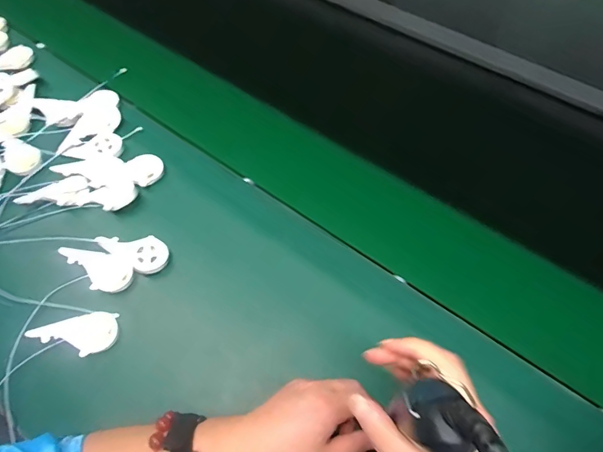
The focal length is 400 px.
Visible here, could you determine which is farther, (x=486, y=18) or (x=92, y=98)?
(x=486, y=18)

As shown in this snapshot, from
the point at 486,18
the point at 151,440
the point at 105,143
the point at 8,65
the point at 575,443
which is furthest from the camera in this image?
the point at 486,18

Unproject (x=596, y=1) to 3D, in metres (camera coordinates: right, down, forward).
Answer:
(1.479, -1.135, 2.166)

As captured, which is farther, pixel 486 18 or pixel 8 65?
pixel 486 18

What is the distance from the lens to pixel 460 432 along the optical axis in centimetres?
20.0

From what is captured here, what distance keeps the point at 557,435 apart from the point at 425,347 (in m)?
0.338

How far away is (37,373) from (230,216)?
0.292 meters

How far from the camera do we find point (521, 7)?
7.265ft

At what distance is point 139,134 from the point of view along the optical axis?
583mm

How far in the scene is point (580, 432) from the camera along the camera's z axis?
483 mm

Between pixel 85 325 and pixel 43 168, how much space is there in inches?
10.09

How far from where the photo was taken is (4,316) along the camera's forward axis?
1.495ft

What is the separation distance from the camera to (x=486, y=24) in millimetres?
2386

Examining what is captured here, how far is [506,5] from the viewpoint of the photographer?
7.243ft

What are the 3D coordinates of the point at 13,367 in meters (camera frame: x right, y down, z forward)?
(-0.325, 0.159, 0.426)

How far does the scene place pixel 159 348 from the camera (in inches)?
18.33

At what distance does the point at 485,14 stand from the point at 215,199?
7.854 ft

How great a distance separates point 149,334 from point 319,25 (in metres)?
0.889

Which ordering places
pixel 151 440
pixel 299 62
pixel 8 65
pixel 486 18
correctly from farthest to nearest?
1. pixel 486 18
2. pixel 299 62
3. pixel 8 65
4. pixel 151 440

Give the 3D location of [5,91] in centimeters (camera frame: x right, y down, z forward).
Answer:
(-45.3, -20.6, 58.5)

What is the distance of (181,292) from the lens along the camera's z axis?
483 millimetres

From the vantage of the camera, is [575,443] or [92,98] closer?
[575,443]

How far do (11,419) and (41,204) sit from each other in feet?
0.883
